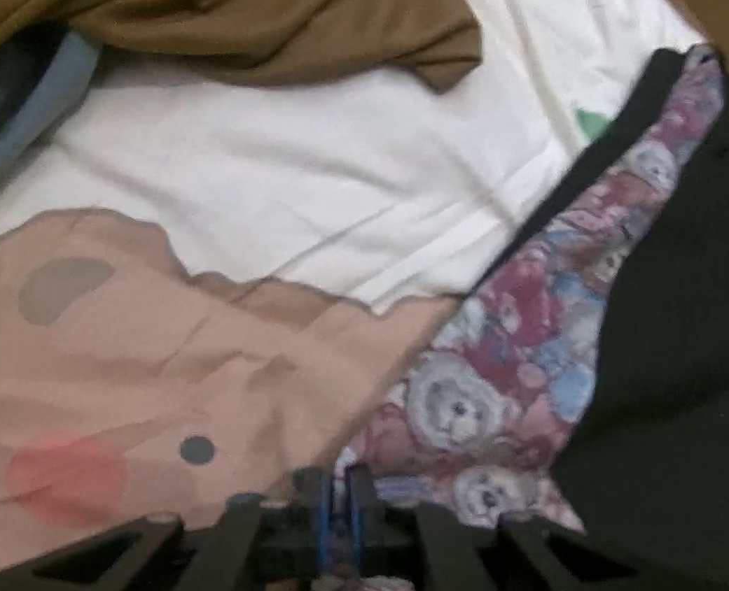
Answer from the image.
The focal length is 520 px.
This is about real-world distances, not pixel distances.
Point (x=259, y=5) from point (x=239, y=48), distance?
Roughly 24mm in a straight line.
Depth-wise, which is further back, point (x=62, y=27) or point (x=247, y=73)?
I'd go with point (x=247, y=73).
Which one is closer up, point (x=239, y=48) or point (x=438, y=540)?
Point (x=438, y=540), I think.
Along the viewing direction, how far away is point (x=302, y=411)?
Point (x=302, y=411) sits about 175mm away.
What's the spatial distance between point (x=302, y=411) and point (x=62, y=27)?
They're about 167mm apart.
